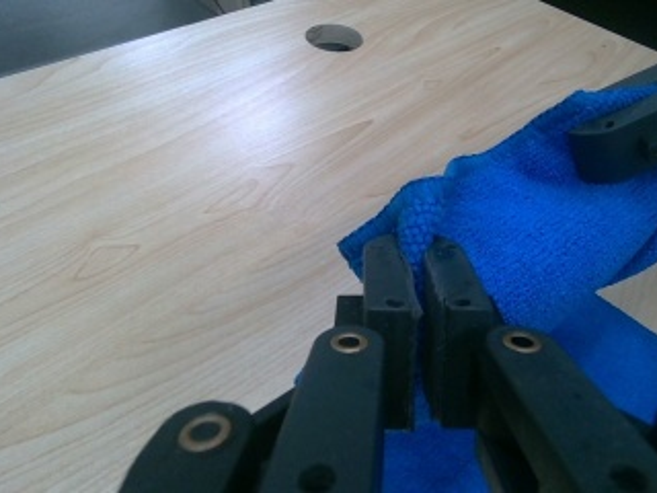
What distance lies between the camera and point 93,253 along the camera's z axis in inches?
8.94

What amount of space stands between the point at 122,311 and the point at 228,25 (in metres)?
0.279

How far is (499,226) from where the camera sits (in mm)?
117

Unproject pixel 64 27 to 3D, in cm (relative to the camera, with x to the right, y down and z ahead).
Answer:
(-84.9, -70.8, 150.4)

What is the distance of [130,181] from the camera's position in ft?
0.851

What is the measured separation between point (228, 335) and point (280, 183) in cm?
10.0

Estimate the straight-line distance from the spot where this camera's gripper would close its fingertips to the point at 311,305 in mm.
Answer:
106

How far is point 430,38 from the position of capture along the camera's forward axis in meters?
0.395

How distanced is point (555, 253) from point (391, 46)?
31.7 cm

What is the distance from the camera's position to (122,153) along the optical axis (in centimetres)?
27.5

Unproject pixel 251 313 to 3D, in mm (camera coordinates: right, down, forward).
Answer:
(-35, 31, 209)

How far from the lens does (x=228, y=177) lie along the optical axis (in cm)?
26.6

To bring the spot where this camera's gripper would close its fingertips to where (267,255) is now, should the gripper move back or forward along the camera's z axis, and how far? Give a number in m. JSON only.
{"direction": "forward", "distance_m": 0.119}

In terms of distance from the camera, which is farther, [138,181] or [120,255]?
[138,181]

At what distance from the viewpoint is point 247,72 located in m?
0.338

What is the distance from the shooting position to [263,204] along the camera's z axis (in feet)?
0.832

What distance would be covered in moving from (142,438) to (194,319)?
5.2 cm

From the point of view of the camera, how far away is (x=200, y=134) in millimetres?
289

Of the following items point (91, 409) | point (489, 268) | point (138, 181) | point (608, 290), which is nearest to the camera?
point (489, 268)

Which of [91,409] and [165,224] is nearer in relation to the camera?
[91,409]

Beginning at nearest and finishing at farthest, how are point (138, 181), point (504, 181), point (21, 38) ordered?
point (504, 181) → point (138, 181) → point (21, 38)

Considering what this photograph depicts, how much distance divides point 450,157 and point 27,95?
0.916 ft

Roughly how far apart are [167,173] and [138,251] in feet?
0.188

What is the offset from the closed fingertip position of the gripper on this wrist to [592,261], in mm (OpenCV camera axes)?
(53, -3, 3)

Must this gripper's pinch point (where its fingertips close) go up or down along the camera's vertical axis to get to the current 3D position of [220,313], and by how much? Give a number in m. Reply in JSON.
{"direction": "down", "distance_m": 0.023}

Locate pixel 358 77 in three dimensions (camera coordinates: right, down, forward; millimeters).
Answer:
(24, -131, 344)

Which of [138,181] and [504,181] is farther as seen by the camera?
[138,181]
